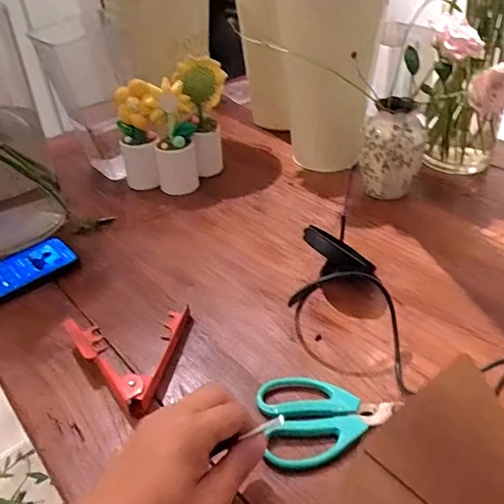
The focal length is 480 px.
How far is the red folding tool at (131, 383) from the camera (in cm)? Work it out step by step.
Opposite edges: (62, 323), (190, 323)
True span parallel to the image plane ≈ 13.6 cm
Span in pixels = 190 - 62 = 128 px
Depth = focal length × true span / span in pixels = 480 × 13.6 / 128 = 51.0 cm
